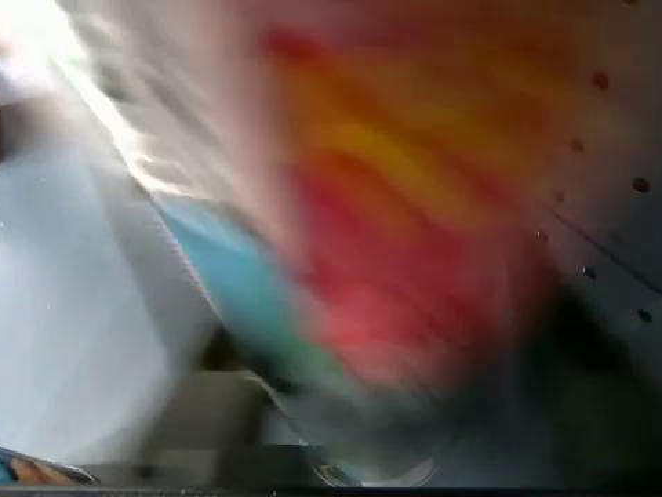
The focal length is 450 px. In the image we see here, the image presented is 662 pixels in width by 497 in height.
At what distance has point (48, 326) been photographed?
0.28 meters

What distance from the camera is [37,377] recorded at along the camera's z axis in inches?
10.11

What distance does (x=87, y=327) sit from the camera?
27.0 centimetres

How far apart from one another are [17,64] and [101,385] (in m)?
0.38

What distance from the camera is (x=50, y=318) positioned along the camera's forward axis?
0.28m

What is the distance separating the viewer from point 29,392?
0.25 metres

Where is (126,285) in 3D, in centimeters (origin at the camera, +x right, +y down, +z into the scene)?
(-12.4, 2.2, 28.5)

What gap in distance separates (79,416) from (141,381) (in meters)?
0.03

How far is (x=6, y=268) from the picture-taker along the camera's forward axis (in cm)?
31.3

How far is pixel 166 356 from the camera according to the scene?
0.25 meters

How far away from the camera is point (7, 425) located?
0.795 feet

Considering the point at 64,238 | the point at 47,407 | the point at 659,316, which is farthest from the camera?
the point at 64,238

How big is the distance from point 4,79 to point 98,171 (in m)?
0.20

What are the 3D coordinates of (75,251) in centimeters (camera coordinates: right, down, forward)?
(-16.8, 0.2, 31.0)

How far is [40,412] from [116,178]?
0.571 feet

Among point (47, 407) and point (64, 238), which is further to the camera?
point (64, 238)

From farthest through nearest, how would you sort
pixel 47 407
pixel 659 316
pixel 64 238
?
pixel 64 238 → pixel 47 407 → pixel 659 316

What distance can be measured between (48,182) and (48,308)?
0.12 meters

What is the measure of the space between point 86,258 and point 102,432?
0.398 ft

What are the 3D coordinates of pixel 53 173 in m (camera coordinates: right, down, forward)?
(-0.215, -0.058, 0.366)

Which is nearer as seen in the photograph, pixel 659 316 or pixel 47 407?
pixel 659 316

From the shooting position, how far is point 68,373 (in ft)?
0.83
